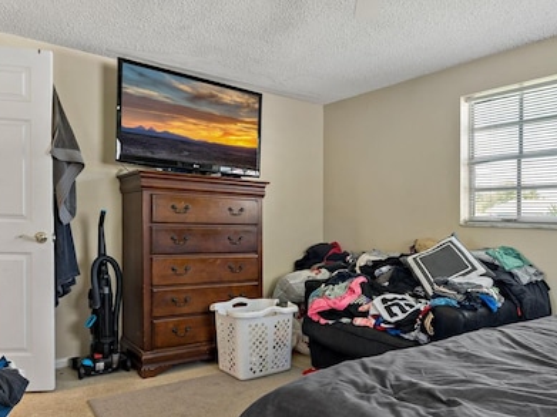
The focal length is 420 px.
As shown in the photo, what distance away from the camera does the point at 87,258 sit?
3165mm

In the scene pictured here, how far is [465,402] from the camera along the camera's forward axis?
0.95 m

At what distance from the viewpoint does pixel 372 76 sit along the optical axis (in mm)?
3826

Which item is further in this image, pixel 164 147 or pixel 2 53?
pixel 164 147

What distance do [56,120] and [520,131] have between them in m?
3.38

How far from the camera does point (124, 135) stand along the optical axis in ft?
10.2

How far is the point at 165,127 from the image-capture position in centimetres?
330

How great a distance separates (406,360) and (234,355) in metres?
1.91

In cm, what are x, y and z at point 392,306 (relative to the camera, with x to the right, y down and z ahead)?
(70, 62, 263)

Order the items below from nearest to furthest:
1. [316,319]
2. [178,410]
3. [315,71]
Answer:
[178,410] < [316,319] < [315,71]

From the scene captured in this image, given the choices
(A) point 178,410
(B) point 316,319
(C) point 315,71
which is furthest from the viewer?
(C) point 315,71

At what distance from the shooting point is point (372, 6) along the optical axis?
2217mm

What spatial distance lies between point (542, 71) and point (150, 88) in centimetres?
286

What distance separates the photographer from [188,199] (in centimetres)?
311

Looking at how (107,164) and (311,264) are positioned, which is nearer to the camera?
(107,164)

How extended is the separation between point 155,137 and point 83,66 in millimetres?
775

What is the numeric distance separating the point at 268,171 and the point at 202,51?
4.62ft

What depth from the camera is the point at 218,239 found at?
325cm

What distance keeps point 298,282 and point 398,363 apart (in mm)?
2633

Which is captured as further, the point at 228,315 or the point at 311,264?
the point at 311,264

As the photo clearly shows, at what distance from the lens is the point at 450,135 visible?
3.61m

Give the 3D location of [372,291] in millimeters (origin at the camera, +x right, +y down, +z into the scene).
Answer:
(642, 574, 2909)

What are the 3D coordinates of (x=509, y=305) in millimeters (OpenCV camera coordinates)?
(1447, 615, 2688)
